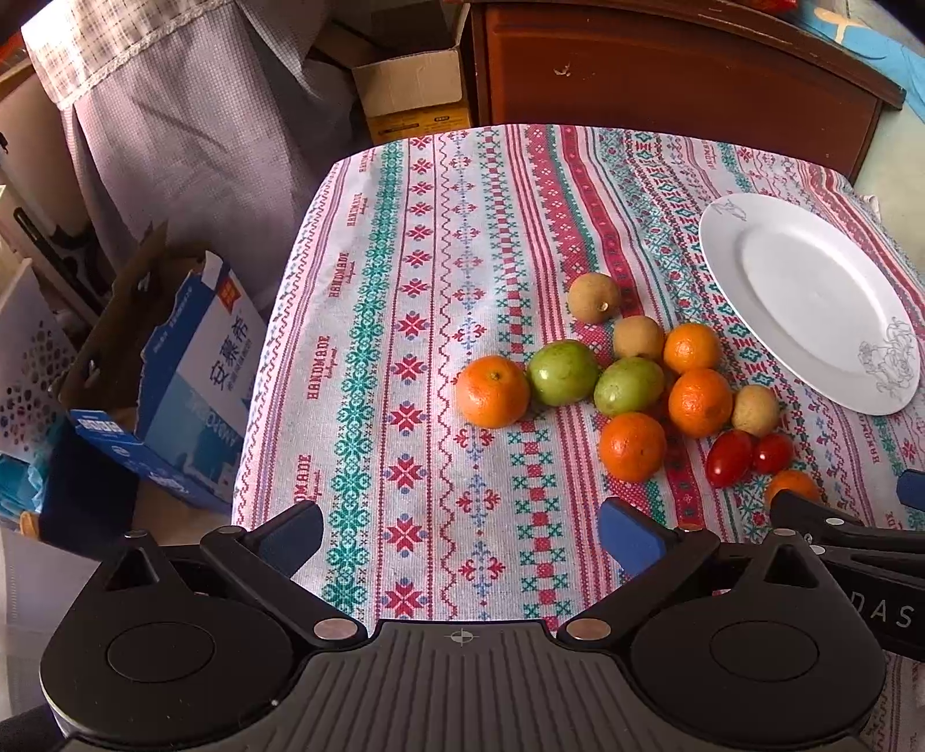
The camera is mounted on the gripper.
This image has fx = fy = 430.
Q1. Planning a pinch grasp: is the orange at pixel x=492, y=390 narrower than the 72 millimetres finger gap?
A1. Yes

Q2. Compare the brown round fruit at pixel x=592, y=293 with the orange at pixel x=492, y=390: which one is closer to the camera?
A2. The orange is closer to the camera.

